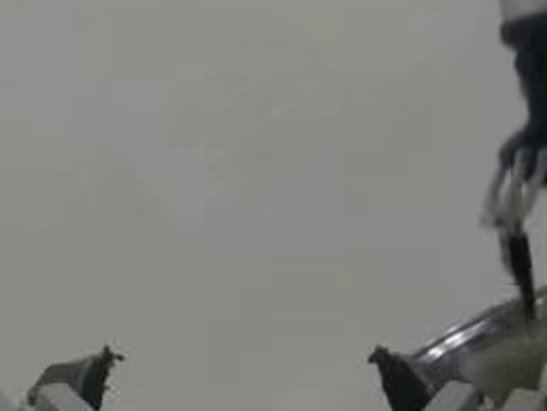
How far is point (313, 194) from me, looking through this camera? 0.693 meters.
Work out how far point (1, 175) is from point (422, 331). 0.434 meters.
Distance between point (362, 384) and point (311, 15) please 0.364 meters.
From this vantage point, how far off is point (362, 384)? 0.689 meters.
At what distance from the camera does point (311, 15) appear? 0.701 meters.
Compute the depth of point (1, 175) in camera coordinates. 0.643 meters.
